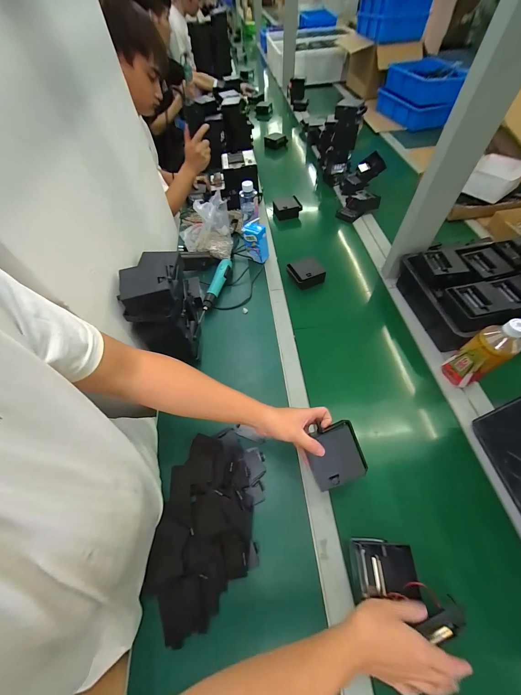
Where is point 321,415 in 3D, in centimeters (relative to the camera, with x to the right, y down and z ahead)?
(10.8, 12.0, 45.5)

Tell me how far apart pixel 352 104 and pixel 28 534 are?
139.8cm

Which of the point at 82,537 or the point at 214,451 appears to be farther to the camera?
the point at 214,451

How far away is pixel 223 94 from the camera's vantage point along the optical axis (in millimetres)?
1275

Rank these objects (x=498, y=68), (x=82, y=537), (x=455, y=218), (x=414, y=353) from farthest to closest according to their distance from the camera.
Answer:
1. (x=455, y=218)
2. (x=414, y=353)
3. (x=498, y=68)
4. (x=82, y=537)

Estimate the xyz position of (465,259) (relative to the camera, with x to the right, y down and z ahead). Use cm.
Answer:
(51.3, -22.1, 64.5)

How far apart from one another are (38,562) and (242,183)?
34.70 inches

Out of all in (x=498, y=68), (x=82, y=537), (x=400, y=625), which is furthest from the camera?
(x=498, y=68)

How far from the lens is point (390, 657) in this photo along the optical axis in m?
0.301

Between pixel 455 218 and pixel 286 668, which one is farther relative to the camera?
pixel 455 218

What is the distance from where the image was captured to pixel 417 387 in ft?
2.498

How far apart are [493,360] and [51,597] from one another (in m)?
0.719

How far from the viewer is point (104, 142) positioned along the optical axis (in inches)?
19.06

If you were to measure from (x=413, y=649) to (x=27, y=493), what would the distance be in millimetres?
456

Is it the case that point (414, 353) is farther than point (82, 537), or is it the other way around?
point (414, 353)

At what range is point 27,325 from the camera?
23.0cm

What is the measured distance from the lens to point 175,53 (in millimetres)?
1754

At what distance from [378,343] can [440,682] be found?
101.6 centimetres

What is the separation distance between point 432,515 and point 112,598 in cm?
73.5

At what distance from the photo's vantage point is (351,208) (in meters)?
0.996

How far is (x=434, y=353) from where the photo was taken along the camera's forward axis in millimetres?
666

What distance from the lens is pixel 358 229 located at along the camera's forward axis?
3.191ft

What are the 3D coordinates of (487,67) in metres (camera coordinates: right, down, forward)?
(0.363, -0.447, 0.411)
